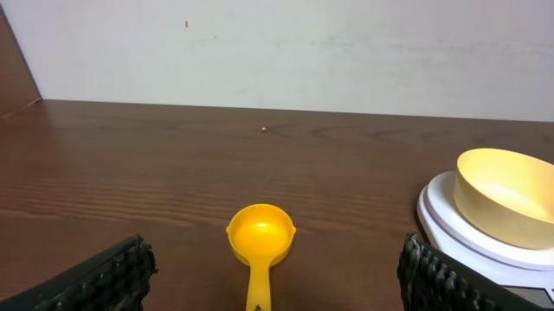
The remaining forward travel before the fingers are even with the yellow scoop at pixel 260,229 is 16 centimetres.
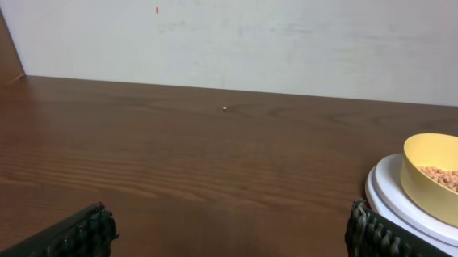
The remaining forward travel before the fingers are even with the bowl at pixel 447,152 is 20 centimetres.
